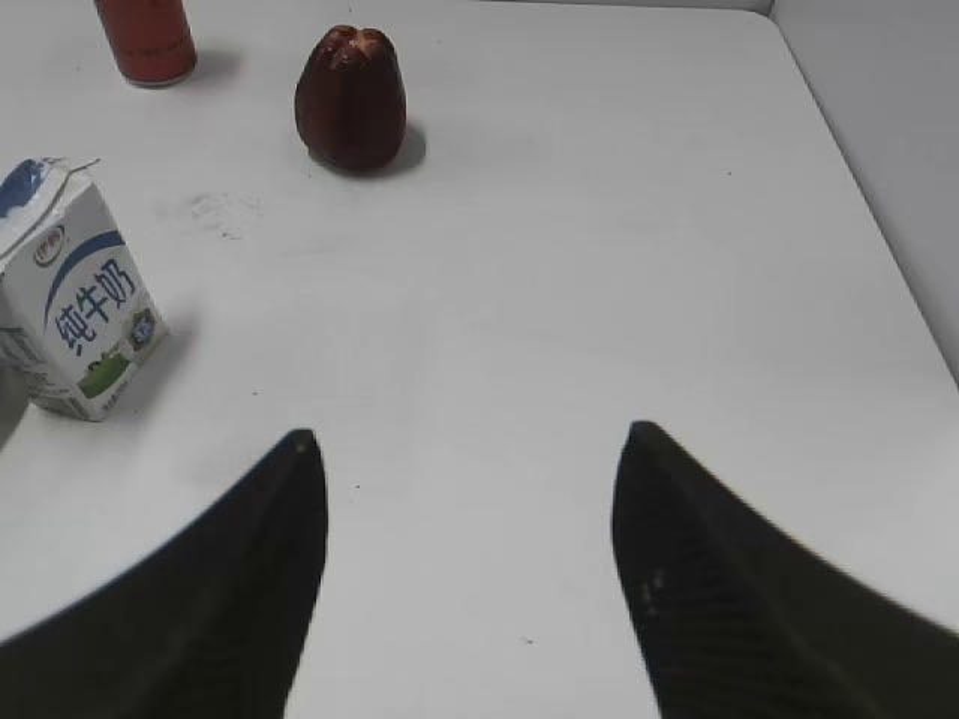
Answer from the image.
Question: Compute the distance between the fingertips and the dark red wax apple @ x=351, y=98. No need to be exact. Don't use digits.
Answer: thirty-two centimetres

